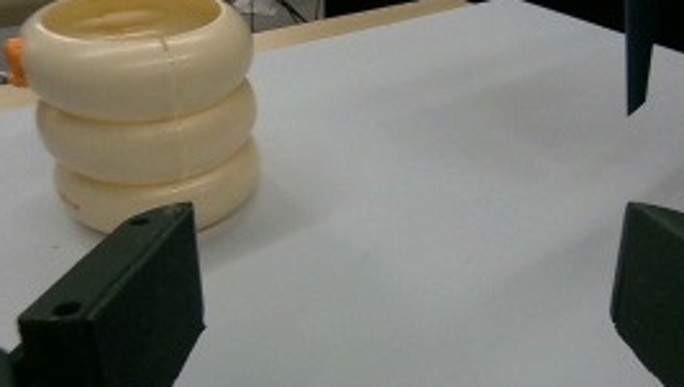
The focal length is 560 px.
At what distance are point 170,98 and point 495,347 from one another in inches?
6.60

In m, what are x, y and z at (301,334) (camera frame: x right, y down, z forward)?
(-0.017, 0.058, 0.229)

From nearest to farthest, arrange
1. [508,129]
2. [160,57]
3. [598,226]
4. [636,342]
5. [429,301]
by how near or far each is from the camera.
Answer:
[636,342], [160,57], [429,301], [598,226], [508,129]

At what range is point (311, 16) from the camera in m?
1.819

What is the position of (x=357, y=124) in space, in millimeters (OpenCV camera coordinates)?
(11, -47, 380)

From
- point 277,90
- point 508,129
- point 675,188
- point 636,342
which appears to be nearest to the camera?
point 636,342

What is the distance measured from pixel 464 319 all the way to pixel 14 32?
142.8 centimetres

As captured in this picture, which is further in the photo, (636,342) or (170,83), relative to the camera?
(170,83)

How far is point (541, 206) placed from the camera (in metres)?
0.309

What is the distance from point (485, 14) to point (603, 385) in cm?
48.4

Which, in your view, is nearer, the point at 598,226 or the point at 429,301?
the point at 429,301

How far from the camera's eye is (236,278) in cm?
25.5

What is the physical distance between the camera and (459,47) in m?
0.515

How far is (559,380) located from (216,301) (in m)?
0.145

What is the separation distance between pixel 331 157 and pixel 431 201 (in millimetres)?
71

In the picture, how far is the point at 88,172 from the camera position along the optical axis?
0.246 metres

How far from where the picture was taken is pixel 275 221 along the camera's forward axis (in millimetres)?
290

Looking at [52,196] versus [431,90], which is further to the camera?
[431,90]

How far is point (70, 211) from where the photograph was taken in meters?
0.269

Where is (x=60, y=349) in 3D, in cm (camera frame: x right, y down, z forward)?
(-3.2, 1.8, 6.5)

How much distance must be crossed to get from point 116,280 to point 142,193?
0.621ft

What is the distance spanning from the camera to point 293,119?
38.4cm

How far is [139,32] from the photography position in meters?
0.289
